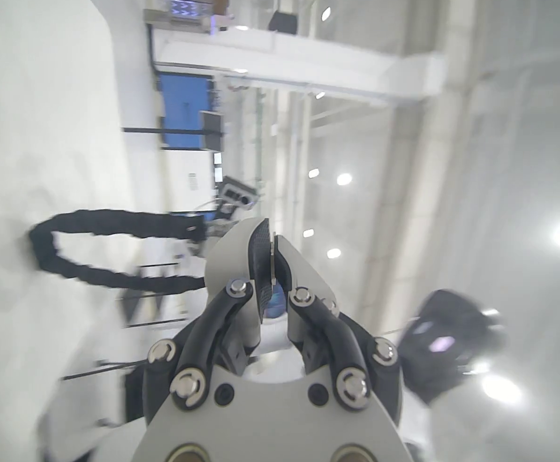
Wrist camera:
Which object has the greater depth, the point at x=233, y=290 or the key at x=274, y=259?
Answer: It's the key at x=274, y=259.
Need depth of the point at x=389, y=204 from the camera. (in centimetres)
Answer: About 480.0 centimetres from the camera.
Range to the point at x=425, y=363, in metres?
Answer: The depth is 0.467 metres.
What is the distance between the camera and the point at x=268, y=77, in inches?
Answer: That's 136.0 inches.
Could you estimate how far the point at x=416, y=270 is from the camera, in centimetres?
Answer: 455.5 centimetres or so.
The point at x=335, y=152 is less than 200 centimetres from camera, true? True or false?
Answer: False.
